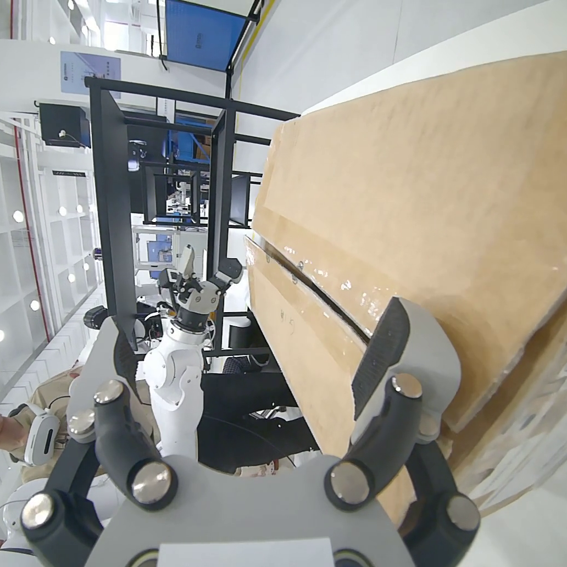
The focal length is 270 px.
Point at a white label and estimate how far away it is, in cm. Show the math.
Position in the image: (287, 559)
Opposite edges: (159, 559), (333, 559)
Size in the image = 333 - 159 = 174 px
Actual size ≈ 3.7 cm
Depth = focal length × actual size / size in the image = 270 × 3.7 / 174 = 5.7 cm
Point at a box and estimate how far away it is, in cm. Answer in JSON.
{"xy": [467, 194], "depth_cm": 8.1}
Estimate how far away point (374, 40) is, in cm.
114.5
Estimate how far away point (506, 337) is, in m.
0.082
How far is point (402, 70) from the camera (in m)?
0.312
